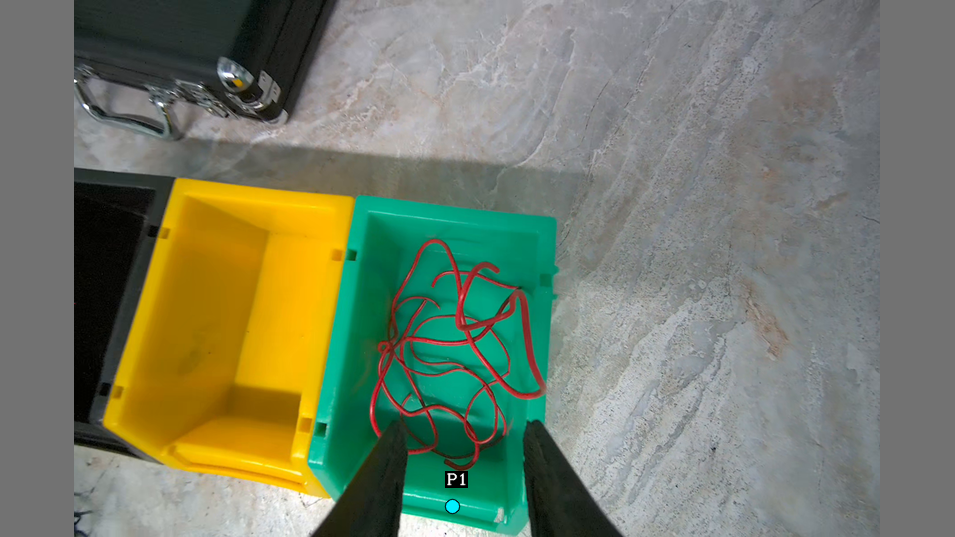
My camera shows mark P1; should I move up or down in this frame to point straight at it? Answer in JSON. {"result": "down"}
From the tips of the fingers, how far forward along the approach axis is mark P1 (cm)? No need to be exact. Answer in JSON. {"result_cm": 4}
